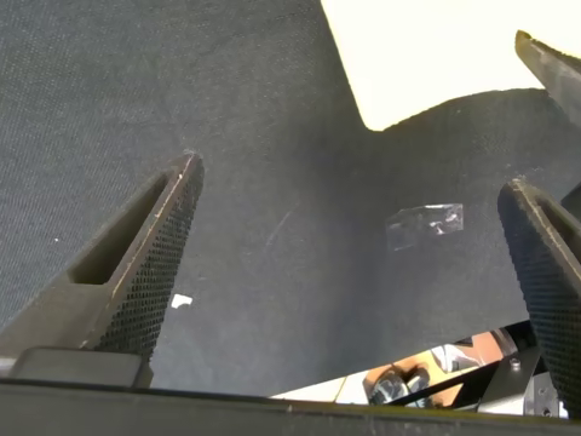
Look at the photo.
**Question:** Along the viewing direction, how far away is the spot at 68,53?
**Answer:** 206 mm

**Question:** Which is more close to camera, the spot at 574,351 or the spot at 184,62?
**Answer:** the spot at 574,351

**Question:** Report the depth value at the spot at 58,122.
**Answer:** 222 mm

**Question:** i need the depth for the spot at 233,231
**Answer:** 269 mm

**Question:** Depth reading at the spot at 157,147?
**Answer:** 235 mm

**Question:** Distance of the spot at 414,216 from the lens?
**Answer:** 277 mm

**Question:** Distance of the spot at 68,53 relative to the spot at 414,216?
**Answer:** 232 mm

